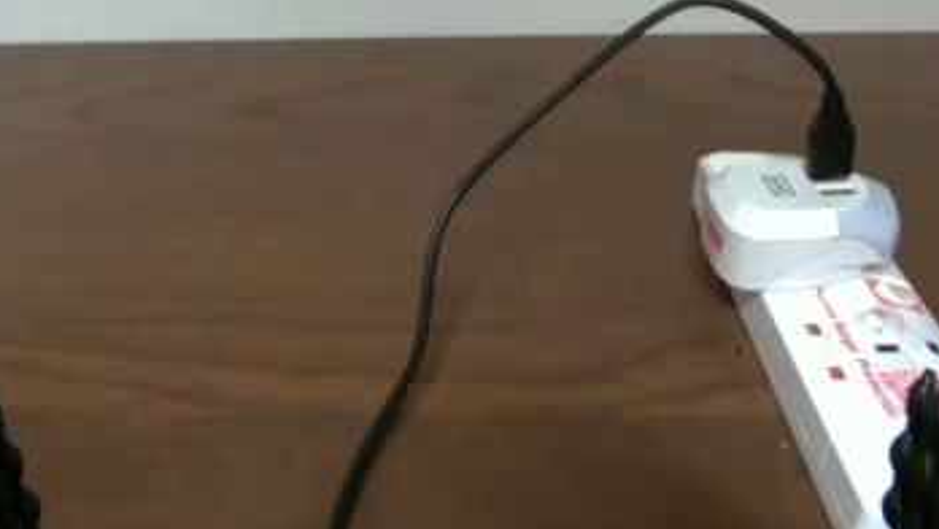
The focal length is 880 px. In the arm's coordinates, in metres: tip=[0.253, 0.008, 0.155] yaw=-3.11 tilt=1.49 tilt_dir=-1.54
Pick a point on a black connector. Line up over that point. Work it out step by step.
Black connector: pixel (832, 141)
Where the gripper would land: below the picture
Gap right in the picture ≈ 0.146 m
Gap up in the picture ≈ 0.232 m
Picture right, in the arm's axes = (cos(yaw), sin(yaw)) = (cos(-3.11), sin(-3.11)) = (-1.000, -0.032)
Picture up, in the arm's axes = (-sin(yaw), cos(yaw)) = (0.032, -1.000)
Move = gap right * picture right + gap up * picture up = 0.146 * (-1.000, -0.032) + 0.232 * (0.032, -1.000) = (-0.139, -0.237) m
Target = tip + move = (0.253, 0.008) + (-0.139, -0.237) = (0.114, -0.229) m
Length of the move = sqrt((-0.139)^2 + (-0.237)^2) = 0.275 m
Lined up to begin with (within 0.02 m)? 0.275 >= 0.02, so no
